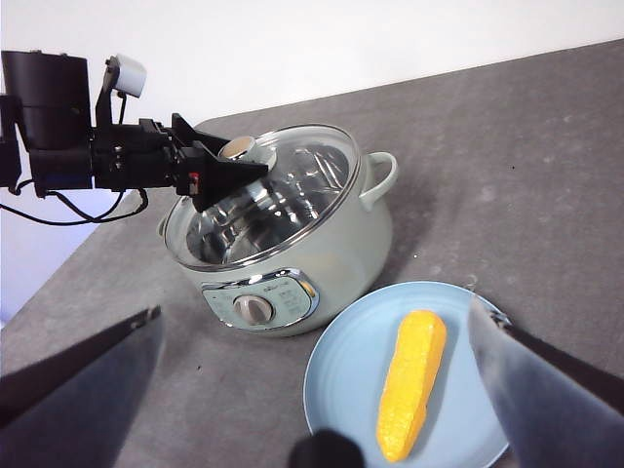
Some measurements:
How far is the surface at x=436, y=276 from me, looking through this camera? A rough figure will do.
0.49 m
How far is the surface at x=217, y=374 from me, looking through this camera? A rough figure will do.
0.51 m
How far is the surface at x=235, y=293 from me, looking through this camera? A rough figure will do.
0.43 m
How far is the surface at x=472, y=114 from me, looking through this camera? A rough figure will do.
0.67 m
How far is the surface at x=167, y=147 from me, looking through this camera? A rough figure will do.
0.41 m
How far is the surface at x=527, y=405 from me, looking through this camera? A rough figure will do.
0.10 m
